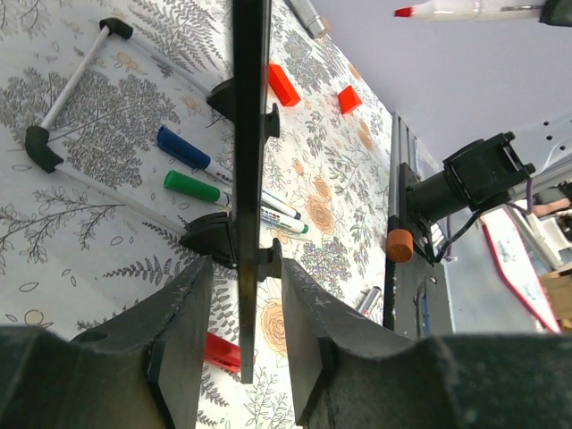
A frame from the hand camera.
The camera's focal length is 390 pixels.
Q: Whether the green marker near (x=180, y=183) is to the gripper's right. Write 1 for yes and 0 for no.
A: 0
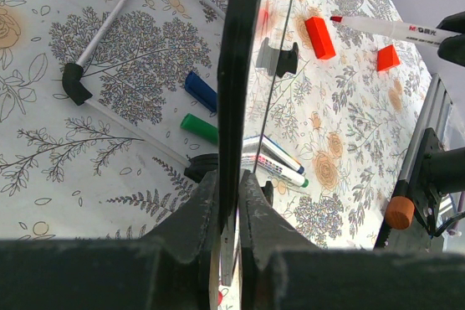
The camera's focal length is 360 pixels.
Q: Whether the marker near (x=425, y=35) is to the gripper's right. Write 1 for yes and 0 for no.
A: 1
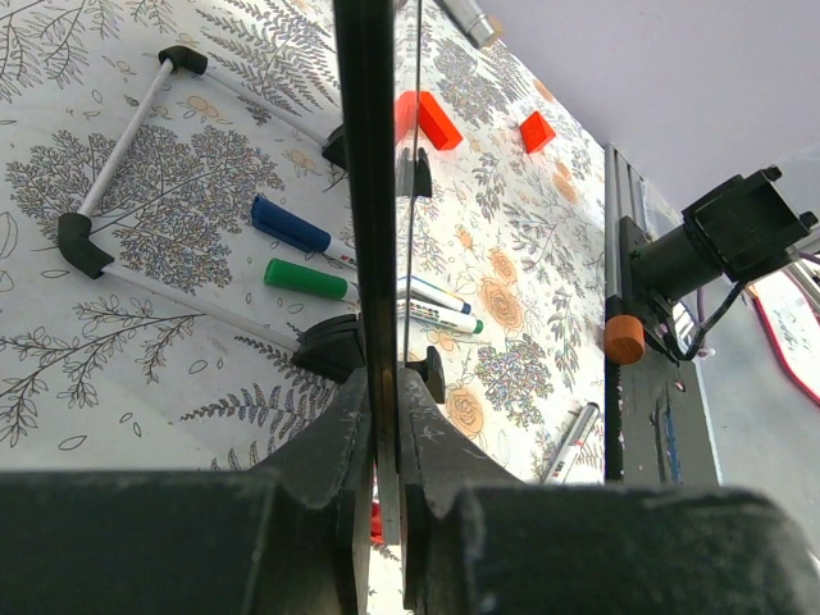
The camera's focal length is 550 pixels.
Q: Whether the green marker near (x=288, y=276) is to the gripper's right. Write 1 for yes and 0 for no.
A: 0
